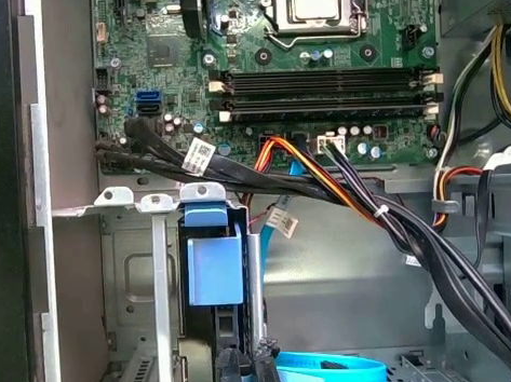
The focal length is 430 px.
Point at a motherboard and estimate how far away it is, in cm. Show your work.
Location: (234, 42)
Opposite edges: (94, 51), (435, 51)
Size in pixels = 435 − 94 = 341 px
Physical size ≈ 24.4 cm
Depth = focal length × physical size / size in pixels = 430 × 24.4 / 341 = 30.8 cm
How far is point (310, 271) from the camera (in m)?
0.33
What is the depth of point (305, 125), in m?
0.30
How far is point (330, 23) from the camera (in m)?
0.30
